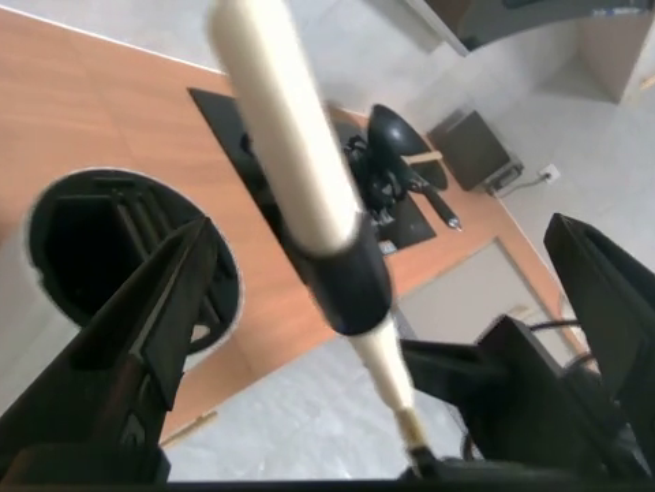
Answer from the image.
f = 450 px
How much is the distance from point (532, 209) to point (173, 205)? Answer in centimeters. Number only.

182

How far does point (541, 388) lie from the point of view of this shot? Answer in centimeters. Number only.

18

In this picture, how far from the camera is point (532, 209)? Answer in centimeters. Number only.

185

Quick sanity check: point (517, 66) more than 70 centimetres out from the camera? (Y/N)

Y

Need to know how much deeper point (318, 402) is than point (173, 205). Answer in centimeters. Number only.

141

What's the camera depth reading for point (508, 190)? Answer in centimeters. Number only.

189

